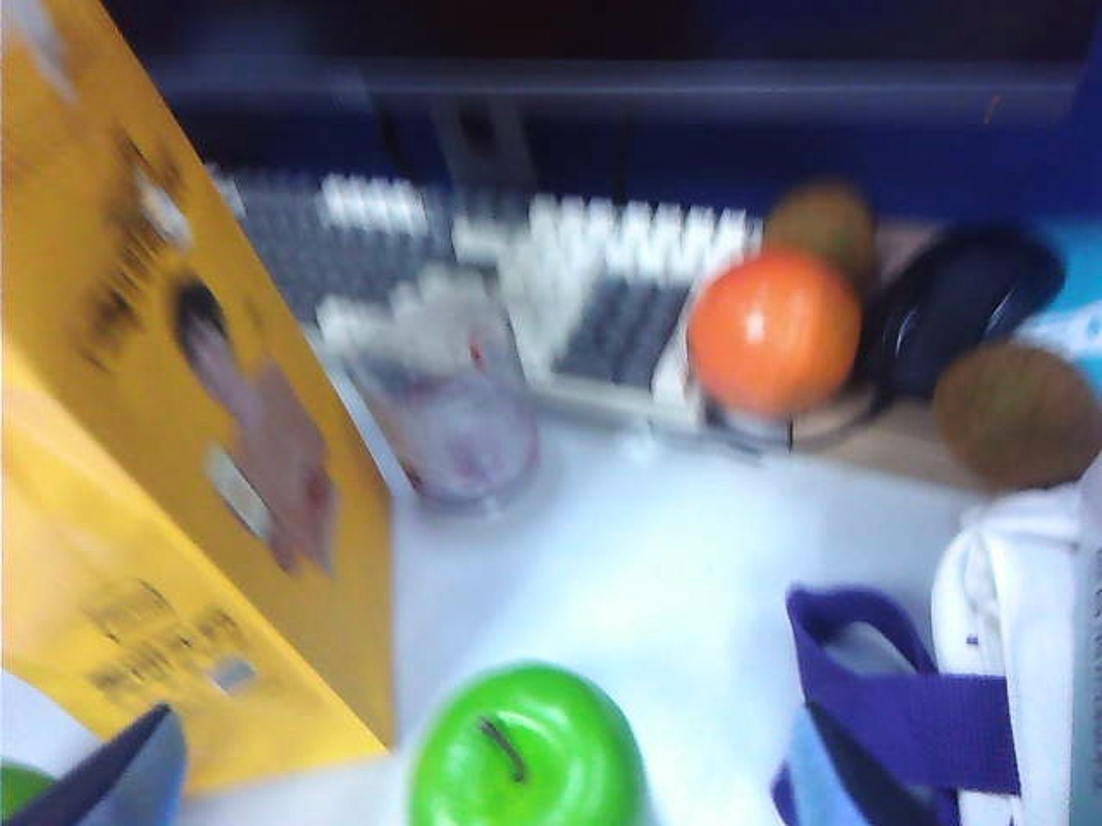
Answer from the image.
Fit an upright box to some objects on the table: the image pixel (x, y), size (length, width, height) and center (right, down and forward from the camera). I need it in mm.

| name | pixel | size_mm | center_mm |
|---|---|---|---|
| clear plastic cup | [445, 386] | [77, 75, 88] | [-49, -1, 398] |

